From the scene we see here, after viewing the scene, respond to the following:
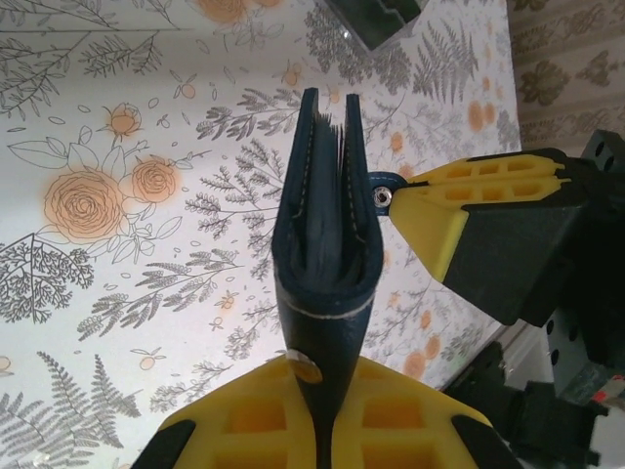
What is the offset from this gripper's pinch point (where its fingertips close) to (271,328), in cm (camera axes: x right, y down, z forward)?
(-3.6, 4.0, 20.7)

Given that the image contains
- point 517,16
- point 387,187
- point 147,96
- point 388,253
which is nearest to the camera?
point 387,187

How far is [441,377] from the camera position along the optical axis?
466mm

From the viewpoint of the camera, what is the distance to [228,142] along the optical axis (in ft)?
0.89

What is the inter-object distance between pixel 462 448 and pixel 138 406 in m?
0.24

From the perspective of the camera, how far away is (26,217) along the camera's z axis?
0.20m

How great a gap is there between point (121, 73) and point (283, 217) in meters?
0.22

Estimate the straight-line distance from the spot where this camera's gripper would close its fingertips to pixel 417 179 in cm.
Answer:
10.5

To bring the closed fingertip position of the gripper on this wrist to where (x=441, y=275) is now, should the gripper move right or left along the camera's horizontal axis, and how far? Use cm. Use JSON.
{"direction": "right", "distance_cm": 4.9}

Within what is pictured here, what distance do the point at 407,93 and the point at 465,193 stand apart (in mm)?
291

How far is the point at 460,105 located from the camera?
0.47 meters

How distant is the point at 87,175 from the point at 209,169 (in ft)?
0.25

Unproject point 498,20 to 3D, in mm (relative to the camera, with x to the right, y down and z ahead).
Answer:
(261, -307, 537)

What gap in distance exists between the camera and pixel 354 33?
34.5 centimetres

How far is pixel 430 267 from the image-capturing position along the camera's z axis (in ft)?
0.51

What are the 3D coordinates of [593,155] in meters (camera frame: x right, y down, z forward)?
(0.120, -0.034, 0.162)

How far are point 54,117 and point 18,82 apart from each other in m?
0.02

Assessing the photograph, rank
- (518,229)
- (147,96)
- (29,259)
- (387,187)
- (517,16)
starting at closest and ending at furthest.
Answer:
(518,229)
(387,187)
(29,259)
(147,96)
(517,16)

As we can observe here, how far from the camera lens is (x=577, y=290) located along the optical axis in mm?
142

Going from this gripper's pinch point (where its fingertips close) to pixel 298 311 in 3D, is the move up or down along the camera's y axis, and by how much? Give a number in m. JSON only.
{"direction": "up", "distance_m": 0.024}

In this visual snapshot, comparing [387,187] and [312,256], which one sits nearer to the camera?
[312,256]

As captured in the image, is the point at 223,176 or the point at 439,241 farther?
the point at 223,176

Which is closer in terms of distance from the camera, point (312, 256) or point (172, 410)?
point (312, 256)

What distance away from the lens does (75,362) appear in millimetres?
214

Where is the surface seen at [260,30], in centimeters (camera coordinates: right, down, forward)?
(-4.2, -15.4, 28.6)

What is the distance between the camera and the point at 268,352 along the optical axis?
0.30 metres

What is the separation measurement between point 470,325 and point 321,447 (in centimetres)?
49.1
